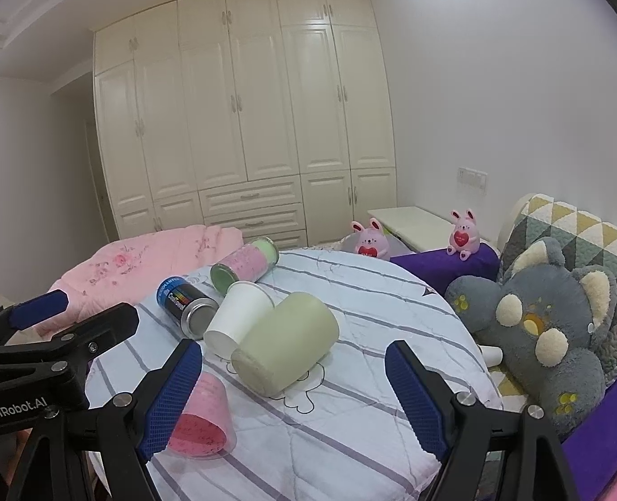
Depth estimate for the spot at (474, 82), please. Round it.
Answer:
roughly 98 centimeters
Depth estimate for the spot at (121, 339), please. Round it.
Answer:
roughly 11 centimeters
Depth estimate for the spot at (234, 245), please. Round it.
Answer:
roughly 148 centimeters
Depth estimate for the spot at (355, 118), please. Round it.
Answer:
roughly 196 centimeters
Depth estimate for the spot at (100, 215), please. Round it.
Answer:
roughly 292 centimeters
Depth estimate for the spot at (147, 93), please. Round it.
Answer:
roughly 162 centimeters
